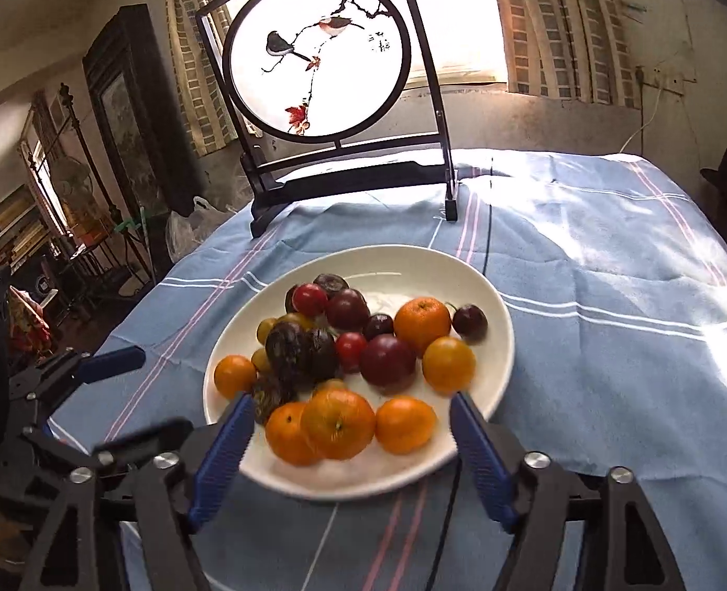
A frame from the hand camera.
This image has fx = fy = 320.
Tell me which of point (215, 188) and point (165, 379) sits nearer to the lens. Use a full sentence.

Depth-wise, of point (215, 188) and point (165, 379), the nearer is point (165, 379).

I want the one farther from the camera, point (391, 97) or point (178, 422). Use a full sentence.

Seen from the camera, of point (391, 97) and point (178, 422) the further one is point (391, 97).

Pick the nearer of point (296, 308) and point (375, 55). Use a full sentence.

Measured from the camera, the closer of point (296, 308) and point (375, 55) is point (296, 308).

